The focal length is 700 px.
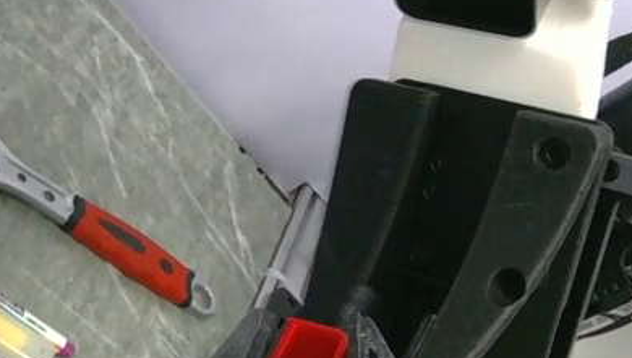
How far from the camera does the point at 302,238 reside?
725mm

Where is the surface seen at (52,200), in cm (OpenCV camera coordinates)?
(-17.3, 1.5, 46.9)

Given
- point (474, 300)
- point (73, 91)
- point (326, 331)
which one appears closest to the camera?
point (326, 331)

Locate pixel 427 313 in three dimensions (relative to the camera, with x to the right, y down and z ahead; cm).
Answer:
(3.0, 3.6, 18.5)

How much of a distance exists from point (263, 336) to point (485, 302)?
0.058 metres

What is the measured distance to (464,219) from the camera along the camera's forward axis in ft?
0.588

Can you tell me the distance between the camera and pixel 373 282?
0.553 ft

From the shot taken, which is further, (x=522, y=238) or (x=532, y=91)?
(x=532, y=91)

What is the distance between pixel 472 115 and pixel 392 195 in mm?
30

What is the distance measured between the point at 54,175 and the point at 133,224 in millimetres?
69

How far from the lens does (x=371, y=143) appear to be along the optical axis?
0.179m

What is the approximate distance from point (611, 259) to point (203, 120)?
1.571ft

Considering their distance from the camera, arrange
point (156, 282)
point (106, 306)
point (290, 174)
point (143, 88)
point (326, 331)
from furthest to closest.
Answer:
point (290, 174)
point (143, 88)
point (156, 282)
point (106, 306)
point (326, 331)

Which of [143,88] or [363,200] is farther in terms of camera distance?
[143,88]

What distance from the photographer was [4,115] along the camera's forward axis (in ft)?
1.602

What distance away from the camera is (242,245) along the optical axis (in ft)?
2.077

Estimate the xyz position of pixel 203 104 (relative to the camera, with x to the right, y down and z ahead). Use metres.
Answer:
(-0.112, -0.073, 0.715)

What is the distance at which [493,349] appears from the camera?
17.4 centimetres

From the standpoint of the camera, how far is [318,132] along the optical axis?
2.524 ft

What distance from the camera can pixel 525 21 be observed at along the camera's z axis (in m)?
0.184

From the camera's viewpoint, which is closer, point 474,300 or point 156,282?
point 474,300

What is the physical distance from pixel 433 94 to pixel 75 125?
16.50 inches

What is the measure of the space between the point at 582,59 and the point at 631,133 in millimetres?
62
